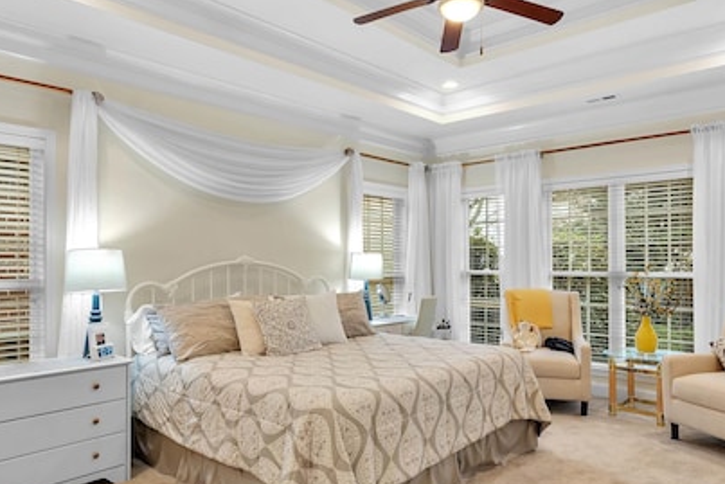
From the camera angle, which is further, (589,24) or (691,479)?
(589,24)

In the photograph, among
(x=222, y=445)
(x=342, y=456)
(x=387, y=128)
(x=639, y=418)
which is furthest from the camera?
(x=387, y=128)

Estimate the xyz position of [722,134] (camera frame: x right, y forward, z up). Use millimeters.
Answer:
(2929, 4514, 875)

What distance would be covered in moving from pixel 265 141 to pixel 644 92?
3259mm

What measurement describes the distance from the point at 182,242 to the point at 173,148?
0.71 metres

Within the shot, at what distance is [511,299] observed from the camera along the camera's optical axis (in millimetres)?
5216

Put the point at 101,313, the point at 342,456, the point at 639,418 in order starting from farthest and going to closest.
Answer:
the point at 639,418
the point at 101,313
the point at 342,456

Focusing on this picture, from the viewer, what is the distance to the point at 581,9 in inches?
155

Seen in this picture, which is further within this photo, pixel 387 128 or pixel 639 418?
pixel 387 128

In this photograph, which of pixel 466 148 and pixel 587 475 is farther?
pixel 466 148

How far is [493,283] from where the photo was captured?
20.1 ft

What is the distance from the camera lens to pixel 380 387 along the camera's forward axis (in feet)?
8.98

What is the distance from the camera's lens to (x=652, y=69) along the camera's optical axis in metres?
4.45

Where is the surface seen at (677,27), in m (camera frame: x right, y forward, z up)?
(2.21, 3.92, 1.50)

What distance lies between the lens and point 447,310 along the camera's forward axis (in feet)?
20.6

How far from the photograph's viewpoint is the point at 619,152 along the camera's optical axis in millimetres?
5171

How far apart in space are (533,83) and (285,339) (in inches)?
126

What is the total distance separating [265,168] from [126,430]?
2.34 metres

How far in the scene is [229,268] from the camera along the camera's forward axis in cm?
456

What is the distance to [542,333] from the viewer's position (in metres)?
5.06

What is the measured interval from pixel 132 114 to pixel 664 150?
4.42m

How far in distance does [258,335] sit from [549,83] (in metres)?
3.36

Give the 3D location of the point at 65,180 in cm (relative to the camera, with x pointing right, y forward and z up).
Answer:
(-193, 361, 39)
